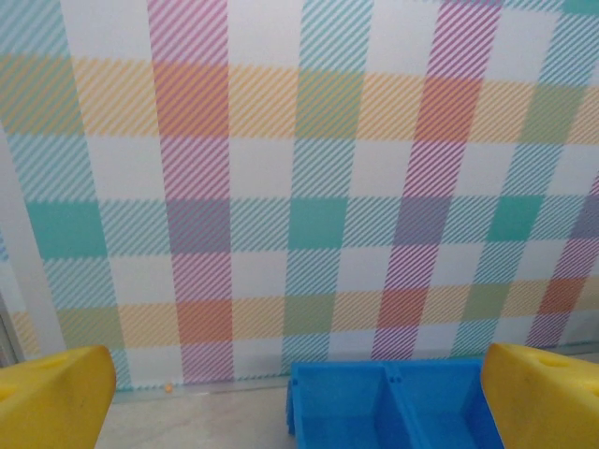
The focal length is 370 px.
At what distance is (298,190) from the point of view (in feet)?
1.754

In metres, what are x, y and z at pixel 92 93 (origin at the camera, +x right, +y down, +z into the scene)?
(-0.240, -0.157, 0.432)

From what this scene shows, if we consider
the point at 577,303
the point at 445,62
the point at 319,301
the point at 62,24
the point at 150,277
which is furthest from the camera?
the point at 577,303

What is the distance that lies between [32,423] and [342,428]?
594 millimetres

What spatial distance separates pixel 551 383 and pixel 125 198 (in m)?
0.511

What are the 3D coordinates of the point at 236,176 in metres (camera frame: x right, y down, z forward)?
(-0.080, -0.068, 0.509)

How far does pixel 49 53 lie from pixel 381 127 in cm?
41.4

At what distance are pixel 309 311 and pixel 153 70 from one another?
0.437m

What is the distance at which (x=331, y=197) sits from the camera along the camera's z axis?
55.0cm

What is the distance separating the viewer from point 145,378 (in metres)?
0.637

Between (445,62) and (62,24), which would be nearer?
(62,24)

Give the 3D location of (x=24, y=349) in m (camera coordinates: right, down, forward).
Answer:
(-0.421, 0.194, 0.569)

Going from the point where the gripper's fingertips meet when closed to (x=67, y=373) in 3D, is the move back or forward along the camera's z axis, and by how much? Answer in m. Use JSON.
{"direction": "back", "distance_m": 0.017}

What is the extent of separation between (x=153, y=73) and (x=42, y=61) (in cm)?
11.9

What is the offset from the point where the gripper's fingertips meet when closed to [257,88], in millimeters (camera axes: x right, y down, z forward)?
(-47, -209, 370)

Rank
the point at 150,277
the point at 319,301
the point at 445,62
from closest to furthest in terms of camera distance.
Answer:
the point at 445,62
the point at 150,277
the point at 319,301

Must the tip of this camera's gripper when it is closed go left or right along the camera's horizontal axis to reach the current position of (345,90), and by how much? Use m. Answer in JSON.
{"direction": "right", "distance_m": 0.067}

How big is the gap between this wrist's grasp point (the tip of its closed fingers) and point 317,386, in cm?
51.8

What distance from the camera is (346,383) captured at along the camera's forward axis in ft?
1.855

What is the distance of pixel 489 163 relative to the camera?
1.877ft

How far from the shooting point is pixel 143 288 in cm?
56.0

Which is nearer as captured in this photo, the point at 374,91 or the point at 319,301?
the point at 374,91

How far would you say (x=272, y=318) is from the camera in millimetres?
630

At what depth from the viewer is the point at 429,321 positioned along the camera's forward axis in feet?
2.299

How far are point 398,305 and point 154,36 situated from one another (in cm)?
56.2

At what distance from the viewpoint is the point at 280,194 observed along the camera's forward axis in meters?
0.533

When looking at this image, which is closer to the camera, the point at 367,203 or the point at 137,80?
the point at 137,80
